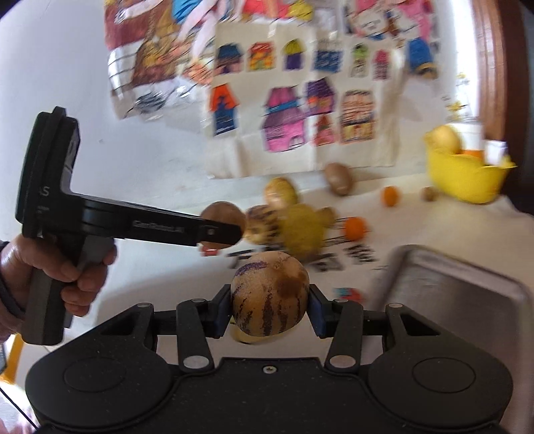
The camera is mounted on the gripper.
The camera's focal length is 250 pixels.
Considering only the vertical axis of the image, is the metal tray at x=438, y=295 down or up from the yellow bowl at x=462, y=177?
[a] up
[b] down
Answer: b
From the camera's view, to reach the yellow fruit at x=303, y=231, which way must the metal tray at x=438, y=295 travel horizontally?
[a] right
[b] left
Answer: b
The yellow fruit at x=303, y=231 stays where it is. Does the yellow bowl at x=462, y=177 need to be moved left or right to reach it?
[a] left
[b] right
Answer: a
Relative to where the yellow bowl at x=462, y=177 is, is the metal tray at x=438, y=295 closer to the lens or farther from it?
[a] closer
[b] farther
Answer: a
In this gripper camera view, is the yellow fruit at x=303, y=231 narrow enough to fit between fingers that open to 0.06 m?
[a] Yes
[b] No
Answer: a
